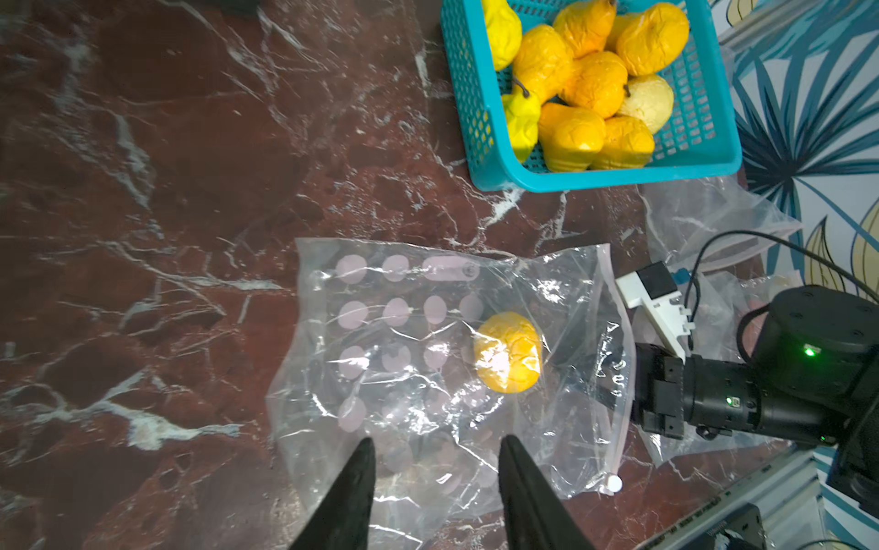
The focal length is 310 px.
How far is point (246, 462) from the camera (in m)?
0.23
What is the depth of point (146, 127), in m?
0.23
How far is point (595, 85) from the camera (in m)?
0.34
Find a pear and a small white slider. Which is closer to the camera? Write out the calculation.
Pear: pixel (508, 353), depth ≈ 27.2 cm
Small white slider: pixel (614, 485), depth ≈ 30.0 cm
Comparison: 27.2 < 30.0
Closer to the camera: pear
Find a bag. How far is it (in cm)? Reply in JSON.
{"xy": [395, 334], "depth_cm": 28.9}
